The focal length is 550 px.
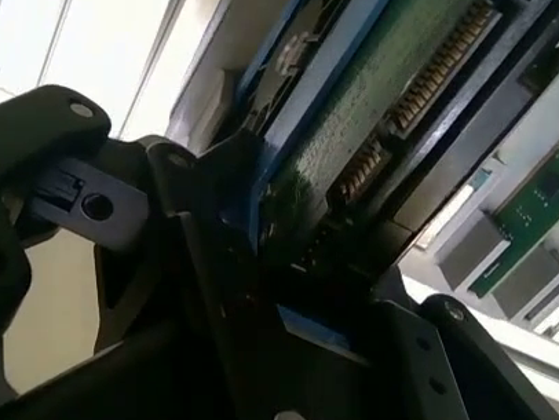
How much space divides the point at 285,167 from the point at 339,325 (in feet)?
0.128

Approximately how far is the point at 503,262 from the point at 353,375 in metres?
0.180

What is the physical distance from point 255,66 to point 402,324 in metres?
0.131

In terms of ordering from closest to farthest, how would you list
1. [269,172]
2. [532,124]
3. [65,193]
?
[65,193]
[269,172]
[532,124]

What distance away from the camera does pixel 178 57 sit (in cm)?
22.7

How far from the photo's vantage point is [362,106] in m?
0.112

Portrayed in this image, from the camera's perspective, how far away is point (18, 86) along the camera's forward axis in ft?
0.764

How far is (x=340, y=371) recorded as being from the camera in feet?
0.307

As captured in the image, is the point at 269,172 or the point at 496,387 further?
the point at 269,172

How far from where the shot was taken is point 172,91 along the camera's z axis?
0.235 m

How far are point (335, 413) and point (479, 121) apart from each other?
0.185ft

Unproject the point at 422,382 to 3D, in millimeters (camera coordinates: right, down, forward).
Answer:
(23, 27, 88)

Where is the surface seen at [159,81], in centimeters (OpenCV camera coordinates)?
(-5.2, -5.6, 23.3)

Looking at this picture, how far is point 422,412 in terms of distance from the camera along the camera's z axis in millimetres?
82

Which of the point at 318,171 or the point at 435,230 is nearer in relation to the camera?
the point at 318,171

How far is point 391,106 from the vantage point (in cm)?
10.4

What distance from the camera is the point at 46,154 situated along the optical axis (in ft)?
0.306

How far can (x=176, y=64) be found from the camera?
22.8 centimetres

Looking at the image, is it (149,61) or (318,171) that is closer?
(318,171)

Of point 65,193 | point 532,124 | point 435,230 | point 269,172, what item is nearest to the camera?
point 65,193

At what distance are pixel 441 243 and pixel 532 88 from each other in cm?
17.8

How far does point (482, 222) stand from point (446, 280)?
1.30 inches

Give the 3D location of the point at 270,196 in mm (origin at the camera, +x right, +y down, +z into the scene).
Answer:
(-2, -3, 129)
